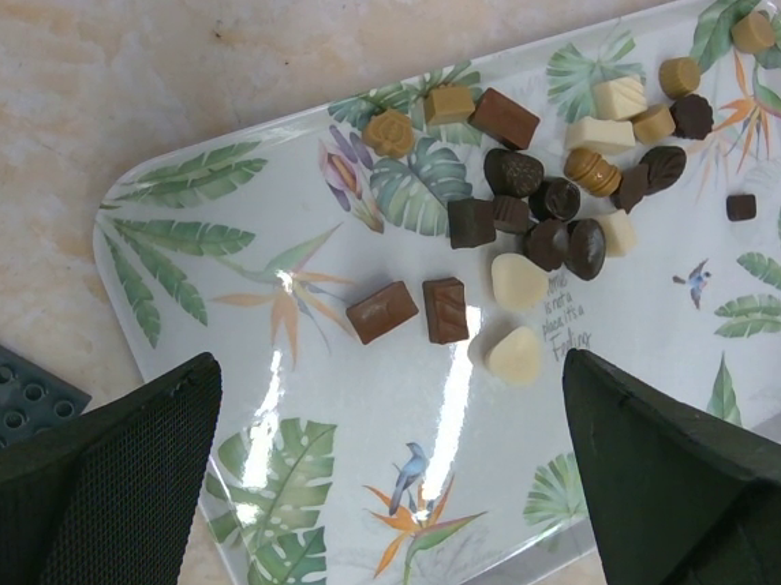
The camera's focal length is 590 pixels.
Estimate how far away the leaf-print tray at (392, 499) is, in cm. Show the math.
Actual span ≈ 30.9 cm
Edge pixels: (421, 76), (571, 560)
Span in pixels = √((571 − 421)² + (560 − 76)²) = 507 px
Depth = focal length × actual span ÷ span in pixels = 590 × 30.9 ÷ 507 = 36.0 cm
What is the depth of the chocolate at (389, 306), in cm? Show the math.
Actual span ≈ 3.5 cm
Edge pixels: (354, 327), (410, 295)
Span in pixels = √((410 − 354)² + (327 − 295)²) = 64 px
Depth = focal length × actual span ÷ span in pixels = 590 × 3.5 ÷ 64 = 32.3 cm
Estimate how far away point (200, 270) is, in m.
0.309
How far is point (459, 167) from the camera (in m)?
0.341
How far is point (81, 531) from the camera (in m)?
0.082
